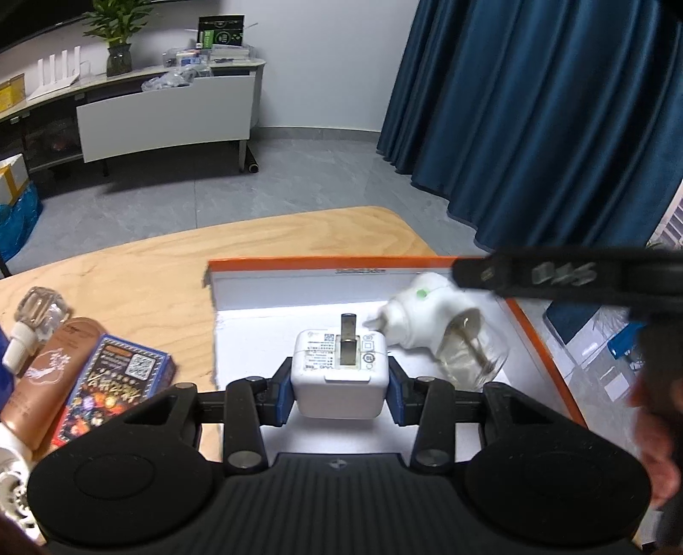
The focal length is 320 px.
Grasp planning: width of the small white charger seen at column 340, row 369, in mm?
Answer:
about 37 mm
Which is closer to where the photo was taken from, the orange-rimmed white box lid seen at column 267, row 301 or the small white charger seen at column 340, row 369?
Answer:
the small white charger
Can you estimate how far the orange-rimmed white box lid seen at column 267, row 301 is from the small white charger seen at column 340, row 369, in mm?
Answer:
about 126 mm
